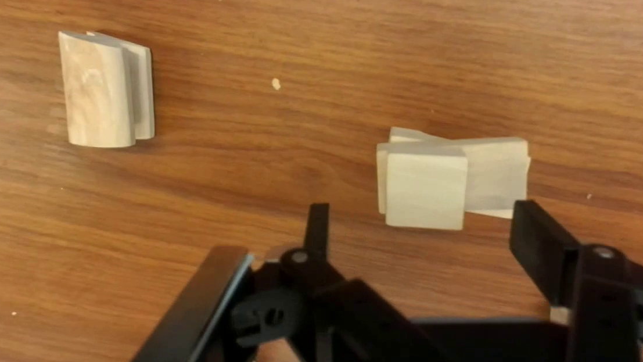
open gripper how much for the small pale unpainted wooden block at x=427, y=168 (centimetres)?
Roughly 3.3 cm.
